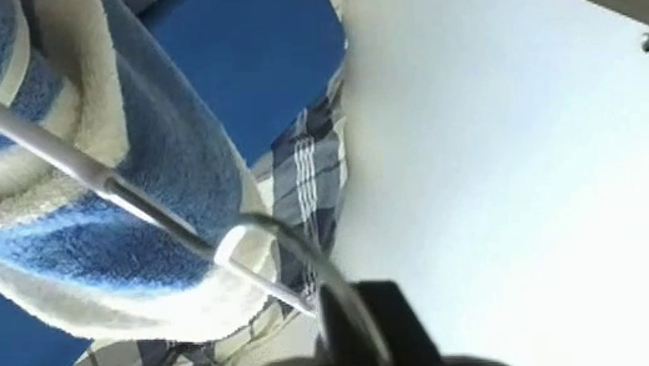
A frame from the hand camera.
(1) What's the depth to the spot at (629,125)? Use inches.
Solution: It's 48.6 inches away.
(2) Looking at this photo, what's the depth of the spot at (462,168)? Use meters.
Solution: The camera is 1.505 meters from the spot at (462,168).
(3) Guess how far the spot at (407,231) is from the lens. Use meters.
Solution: I'd estimate 1.678 meters.
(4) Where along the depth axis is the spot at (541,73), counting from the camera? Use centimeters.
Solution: About 130.7 centimeters.
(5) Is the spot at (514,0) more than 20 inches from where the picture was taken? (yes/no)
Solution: Yes.
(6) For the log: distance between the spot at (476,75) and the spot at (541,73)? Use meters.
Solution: Close to 0.119 meters.
